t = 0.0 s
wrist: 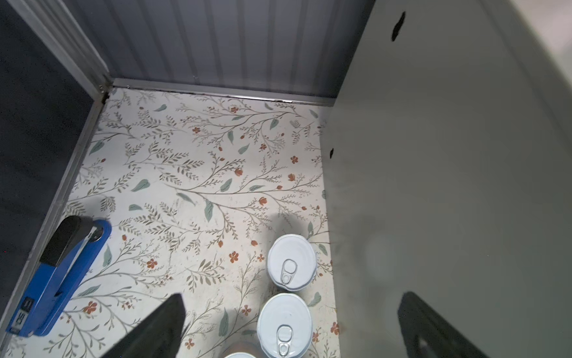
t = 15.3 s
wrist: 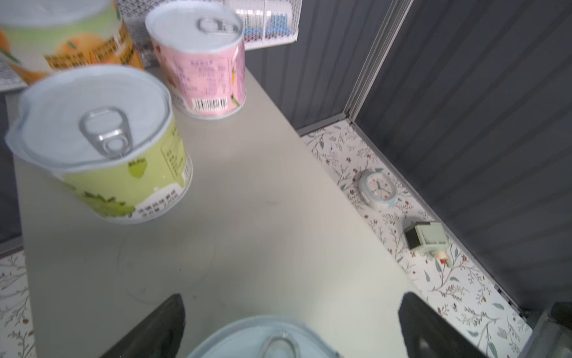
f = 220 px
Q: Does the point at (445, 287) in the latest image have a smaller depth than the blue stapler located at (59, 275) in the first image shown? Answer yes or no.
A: No
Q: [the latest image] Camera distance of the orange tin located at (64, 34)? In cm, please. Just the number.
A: 13.3
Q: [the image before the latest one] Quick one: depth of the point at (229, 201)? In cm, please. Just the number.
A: 41.3
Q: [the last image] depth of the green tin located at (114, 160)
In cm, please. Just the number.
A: 11.1
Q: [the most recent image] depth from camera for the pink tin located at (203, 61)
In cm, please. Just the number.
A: 17.2
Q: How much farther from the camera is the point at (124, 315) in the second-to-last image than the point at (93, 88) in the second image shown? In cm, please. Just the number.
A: 19.5
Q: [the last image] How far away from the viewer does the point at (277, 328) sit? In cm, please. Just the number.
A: 8.6
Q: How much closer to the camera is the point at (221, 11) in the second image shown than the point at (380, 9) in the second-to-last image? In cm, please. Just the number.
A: 4.4
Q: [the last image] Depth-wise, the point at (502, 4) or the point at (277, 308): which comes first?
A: point at (277, 308)
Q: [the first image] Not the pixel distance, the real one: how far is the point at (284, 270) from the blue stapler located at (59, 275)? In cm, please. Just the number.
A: 30.8
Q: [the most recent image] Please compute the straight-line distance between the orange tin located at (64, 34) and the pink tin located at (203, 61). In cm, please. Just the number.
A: 7.7
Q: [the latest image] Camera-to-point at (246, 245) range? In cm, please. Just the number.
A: 16.0
